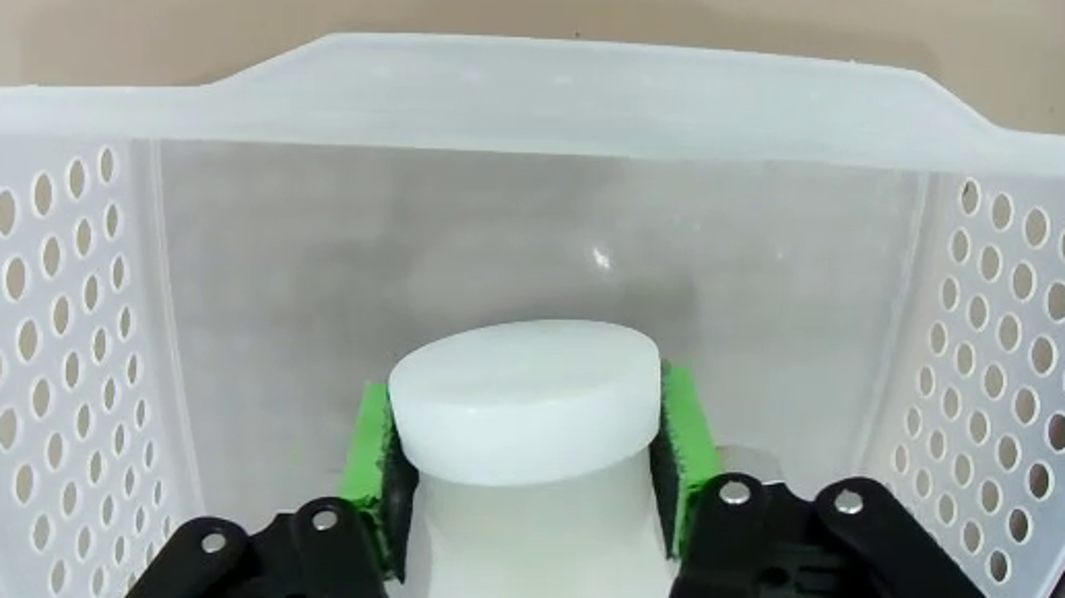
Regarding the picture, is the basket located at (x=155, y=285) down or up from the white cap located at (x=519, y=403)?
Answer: up
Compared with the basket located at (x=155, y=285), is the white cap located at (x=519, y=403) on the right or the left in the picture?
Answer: right
